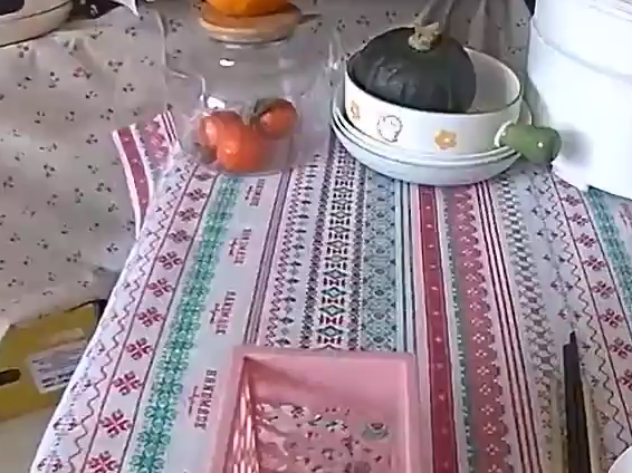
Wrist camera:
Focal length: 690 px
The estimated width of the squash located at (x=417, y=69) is 101 millimetres.
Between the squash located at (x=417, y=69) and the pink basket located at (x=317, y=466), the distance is 328 millimetres.
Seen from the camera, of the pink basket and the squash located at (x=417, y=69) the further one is the squash.
